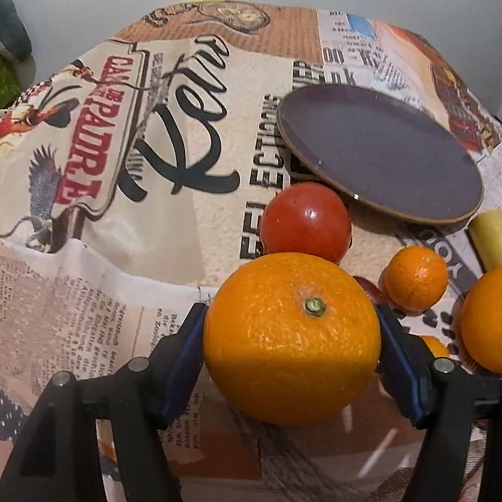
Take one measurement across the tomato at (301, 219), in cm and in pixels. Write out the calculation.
Physical span ≈ 4.7 cm
Edge pixels: (262, 214), (351, 226)
Span in pixels = √((351 - 262)² + (226 - 214)²) = 90 px
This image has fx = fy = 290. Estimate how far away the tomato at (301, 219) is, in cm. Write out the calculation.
Depth = focal length · physical span / span in pixels = 290 · 4.7 / 90 = 15.1 cm
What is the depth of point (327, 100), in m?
0.263
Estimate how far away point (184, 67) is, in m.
0.256
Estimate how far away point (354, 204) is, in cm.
19.8
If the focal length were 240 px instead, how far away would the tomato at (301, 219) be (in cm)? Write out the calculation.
Depth = focal length · physical span / span in pixels = 240 · 4.7 / 90 = 12.5 cm
